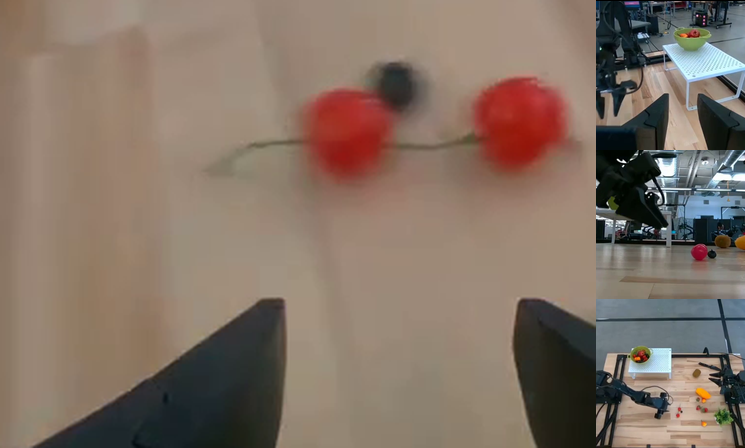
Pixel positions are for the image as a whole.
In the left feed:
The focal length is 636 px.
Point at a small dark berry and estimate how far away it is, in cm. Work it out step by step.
Location: (395, 82)
Edges: (376, 64), (416, 101)
Apparent size = √((416 - 376)² + (101 - 64)²) = 54 px
Physical size ≈ 1.7 cm
Distance = focal length · physical size / apparent size = 636 · 1.7 / 54 = 20.0 cm
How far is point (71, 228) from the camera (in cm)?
19.7
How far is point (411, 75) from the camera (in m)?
0.194
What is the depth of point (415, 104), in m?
0.199
